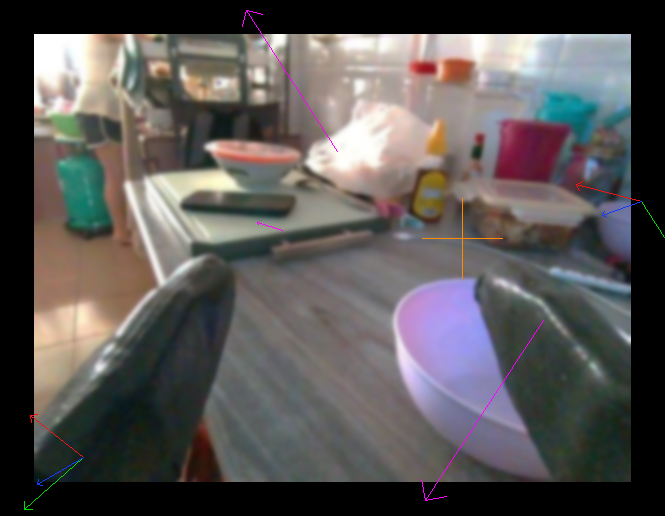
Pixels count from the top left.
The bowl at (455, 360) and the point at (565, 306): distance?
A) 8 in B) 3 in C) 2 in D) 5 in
A) 8 in
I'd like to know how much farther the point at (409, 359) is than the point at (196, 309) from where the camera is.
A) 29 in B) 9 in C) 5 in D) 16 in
C) 5 in
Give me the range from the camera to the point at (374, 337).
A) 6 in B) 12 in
B) 12 in
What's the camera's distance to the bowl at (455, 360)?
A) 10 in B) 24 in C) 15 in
A) 10 in
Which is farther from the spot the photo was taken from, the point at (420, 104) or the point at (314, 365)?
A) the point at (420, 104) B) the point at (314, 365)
A) the point at (420, 104)
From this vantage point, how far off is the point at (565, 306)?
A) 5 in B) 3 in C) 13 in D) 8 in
B) 3 in
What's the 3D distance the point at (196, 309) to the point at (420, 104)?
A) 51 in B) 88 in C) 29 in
C) 29 in
